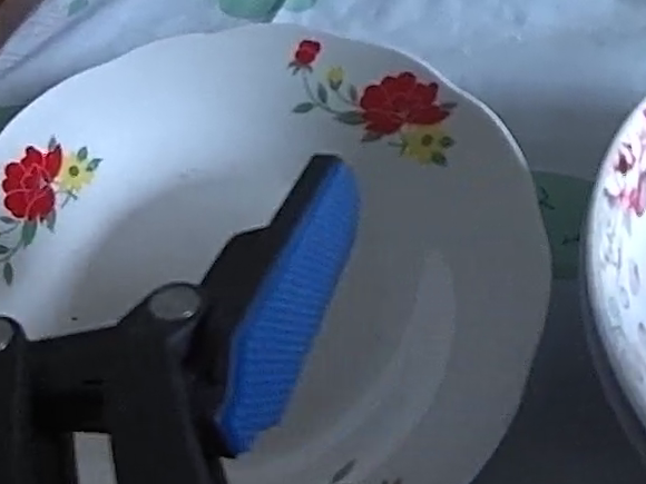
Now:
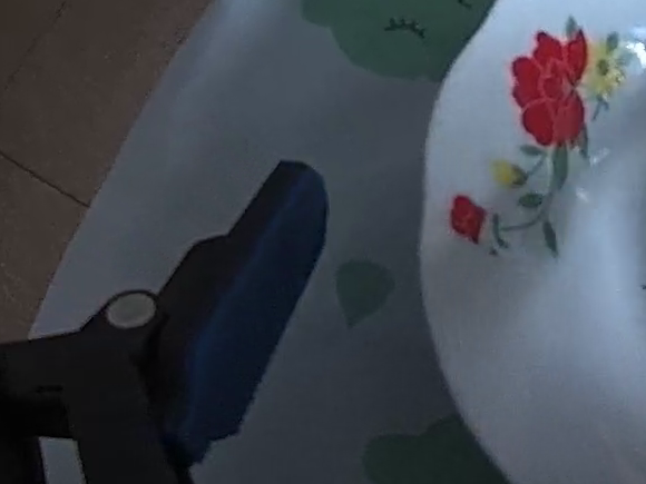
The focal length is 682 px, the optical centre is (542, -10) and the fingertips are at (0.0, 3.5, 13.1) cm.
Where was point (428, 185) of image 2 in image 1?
out of view
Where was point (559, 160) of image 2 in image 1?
[28, 229]
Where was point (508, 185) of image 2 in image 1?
out of view
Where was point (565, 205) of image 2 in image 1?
[26, 257]
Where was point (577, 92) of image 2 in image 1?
[50, 187]
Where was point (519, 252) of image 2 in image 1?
out of view
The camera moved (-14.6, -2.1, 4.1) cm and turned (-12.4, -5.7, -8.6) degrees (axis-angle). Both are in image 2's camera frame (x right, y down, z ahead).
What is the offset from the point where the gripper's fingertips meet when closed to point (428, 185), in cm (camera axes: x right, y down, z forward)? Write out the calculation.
Match in image 1: out of view, so can't triangulate
Estimated depth ≈ 11.2 cm
Right of the camera = (x - centre x) * depth / focal length = (428 - 542) * 11.2 / 682 = -1.9 cm
Down from the camera = (y - centre y) * depth / focal length = (185 - (-10)) * 11.2 / 682 = 3.2 cm
Offset = (right, down, depth) - fingertips = (-1.9, 3.2, 11.2) - (0.0, 3.5, 13.1) = (-1.9, -0.3, -1.9) cm
Is that point where the fingertips would close? yes
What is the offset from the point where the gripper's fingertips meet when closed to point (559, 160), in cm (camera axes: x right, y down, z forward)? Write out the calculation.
Match in image 1: (28, 229)
Lens distortion: too large to triangulate
Estimated depth ≈ 13.4 cm
Right of the camera = (x - centre x) * depth / focal length = (559 - 542) * 13.4 / 682 = 0.3 cm
Down from the camera = (y - centre y) * depth / focal length = (160 - (-10)) * 13.4 / 682 = 3.3 cm
Offset = (right, down, depth) - fingertips = (0.3, 3.3, 13.4) - (0.0, 3.5, 13.1) = (0.3, -0.2, 0.3) cm
Is that point where the fingertips would close? yes
